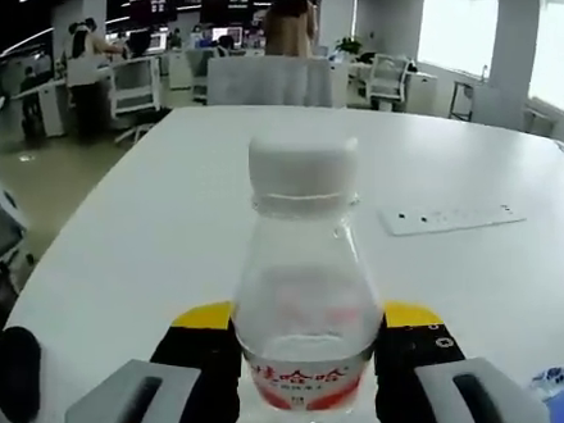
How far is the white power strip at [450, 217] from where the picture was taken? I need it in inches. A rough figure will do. That's 13in.
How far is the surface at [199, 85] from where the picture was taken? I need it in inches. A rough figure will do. That's 101in.
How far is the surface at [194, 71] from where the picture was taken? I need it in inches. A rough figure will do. That's 97in.
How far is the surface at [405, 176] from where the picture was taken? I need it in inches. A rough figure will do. That's 17in.
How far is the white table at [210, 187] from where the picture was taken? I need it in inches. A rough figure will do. That's 15in.
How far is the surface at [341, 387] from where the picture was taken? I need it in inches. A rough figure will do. That's 3in.
